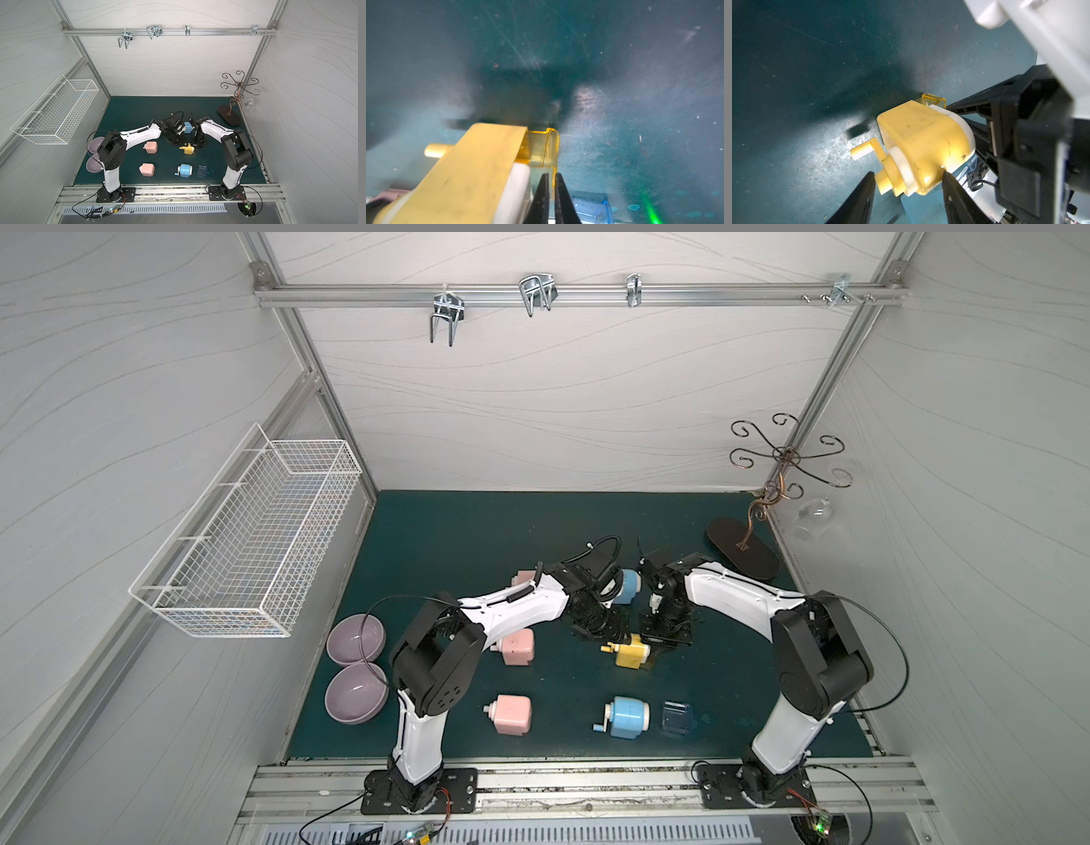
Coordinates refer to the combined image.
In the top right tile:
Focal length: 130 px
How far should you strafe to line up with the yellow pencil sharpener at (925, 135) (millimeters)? Best guess: 12 millimeters right.
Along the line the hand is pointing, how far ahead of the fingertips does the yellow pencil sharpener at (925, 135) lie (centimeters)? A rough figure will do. About 1 centimeter, forward only.
